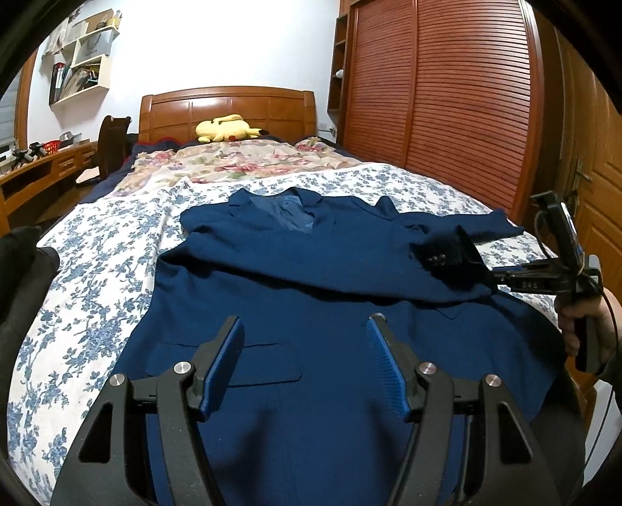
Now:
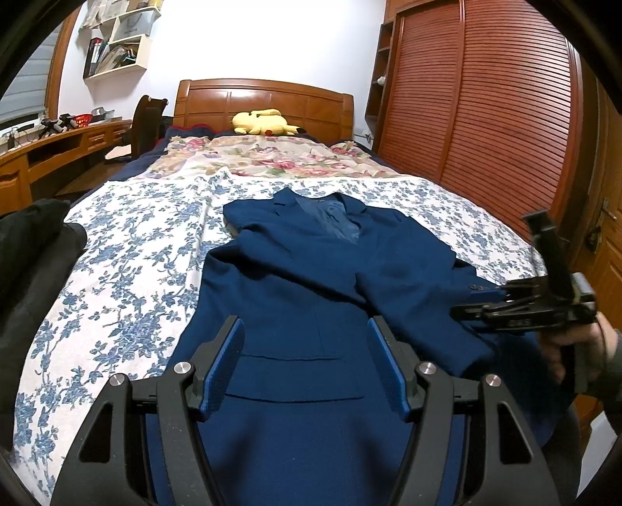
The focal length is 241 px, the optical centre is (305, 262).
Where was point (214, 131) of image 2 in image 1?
[179, 143]
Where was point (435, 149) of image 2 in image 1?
[397, 134]
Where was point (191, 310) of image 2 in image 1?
[144, 311]
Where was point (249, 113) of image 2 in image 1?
[211, 121]
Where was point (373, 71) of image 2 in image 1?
[332, 65]
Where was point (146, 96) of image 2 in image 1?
[108, 116]
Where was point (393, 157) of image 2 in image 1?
[358, 147]
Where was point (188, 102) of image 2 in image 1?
[152, 117]
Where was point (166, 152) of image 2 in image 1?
[133, 169]
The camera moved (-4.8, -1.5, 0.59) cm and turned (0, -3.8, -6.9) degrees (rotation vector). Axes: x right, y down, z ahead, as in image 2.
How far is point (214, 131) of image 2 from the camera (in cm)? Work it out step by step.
In image 1: (179, 143)
Lens distortion: too large to triangulate
Depth by eye ≈ 131.9 cm
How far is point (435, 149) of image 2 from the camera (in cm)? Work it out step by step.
In image 1: (397, 134)
Lens distortion: too large to triangulate
Depth by eye ≈ 102.9 cm
